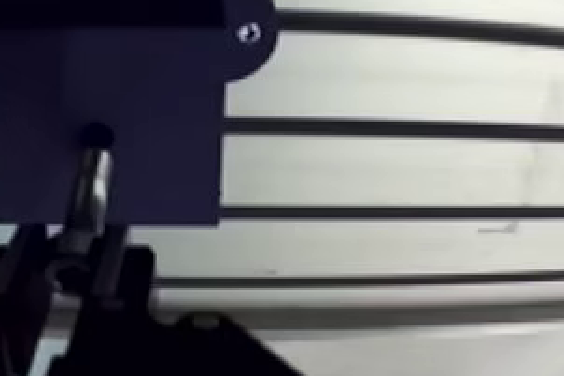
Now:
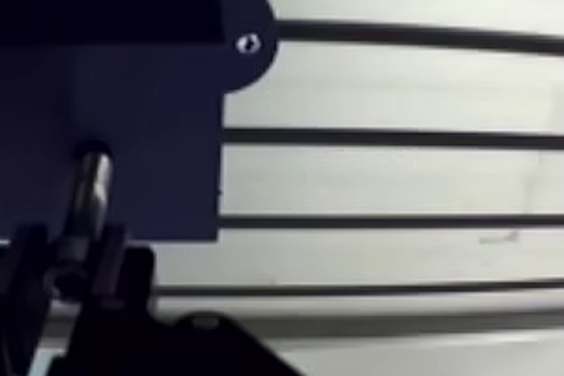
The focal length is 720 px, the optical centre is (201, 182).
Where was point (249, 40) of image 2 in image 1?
[250, 29]
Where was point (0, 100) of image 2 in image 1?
[6, 85]
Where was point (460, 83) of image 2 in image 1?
[458, 74]
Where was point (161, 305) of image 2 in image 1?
[161, 300]
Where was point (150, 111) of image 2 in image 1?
[152, 96]
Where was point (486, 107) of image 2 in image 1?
[484, 98]
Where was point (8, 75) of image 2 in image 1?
[13, 61]
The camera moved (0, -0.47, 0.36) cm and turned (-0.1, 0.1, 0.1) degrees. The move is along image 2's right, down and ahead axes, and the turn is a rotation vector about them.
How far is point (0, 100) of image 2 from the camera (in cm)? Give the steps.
Same point in image 1: (6, 85)
Lens distortion: too large to triangulate
Depth by eye: about 19.2 cm
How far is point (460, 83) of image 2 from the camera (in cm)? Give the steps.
Same point in image 1: (458, 74)
Lens distortion: too large to triangulate
Depth by eye: about 27.2 cm
